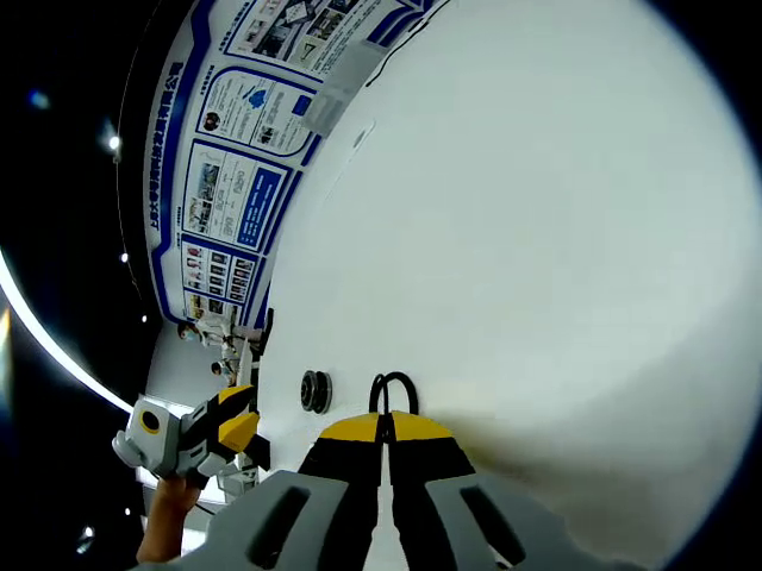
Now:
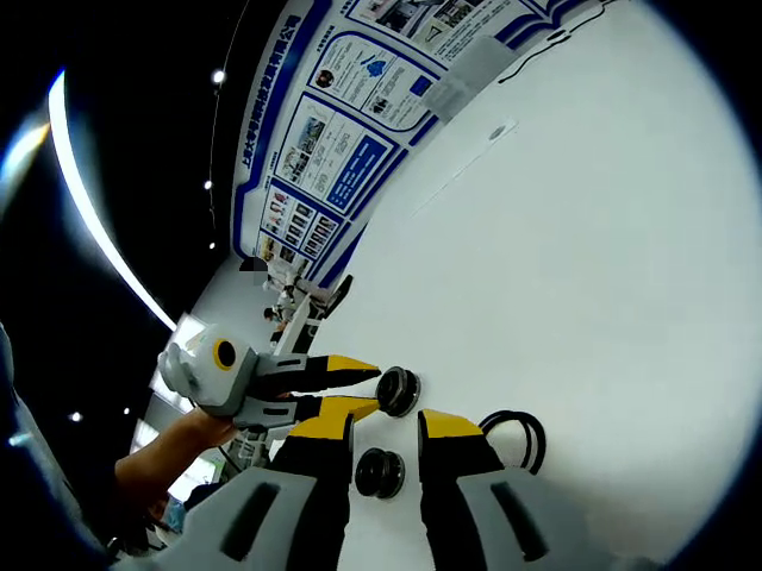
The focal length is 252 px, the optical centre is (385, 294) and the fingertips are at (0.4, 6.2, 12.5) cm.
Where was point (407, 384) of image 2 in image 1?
[318, 383]
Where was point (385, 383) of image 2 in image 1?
[303, 387]
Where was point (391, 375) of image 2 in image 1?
[305, 379]
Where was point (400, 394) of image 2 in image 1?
[314, 391]
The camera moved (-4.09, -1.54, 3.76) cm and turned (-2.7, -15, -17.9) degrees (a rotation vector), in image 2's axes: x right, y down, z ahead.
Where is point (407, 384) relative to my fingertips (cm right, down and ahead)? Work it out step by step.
In image 1: (318, 383)
Lens distortion: too large to triangulate
Estimated depth ≈ 19.0 cm
Right of the camera ≈ 1.7 cm
Down from the camera ≈ 7.1 cm
Offset = (right, down, depth) − fingertips = (1.7, 7.1, 19.0) − (0.4, 6.2, 12.5) = (1.3, 0.9, 6.5) cm
Would the fingertips close on that exact spot? no
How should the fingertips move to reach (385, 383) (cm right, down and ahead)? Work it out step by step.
In image 1: (303, 387)
Lens distortion: too large to triangulate
Estimated depth ≈ 20.7 cm
Right of the camera ≈ 0.0 cm
Down from the camera ≈ 7.6 cm
Offset = (right, down, depth) − fingertips = (0.0, 7.6, 20.7) − (0.4, 6.2, 12.5) = (-0.4, 1.4, 8.2) cm
Would the fingertips close on that exact spot? no
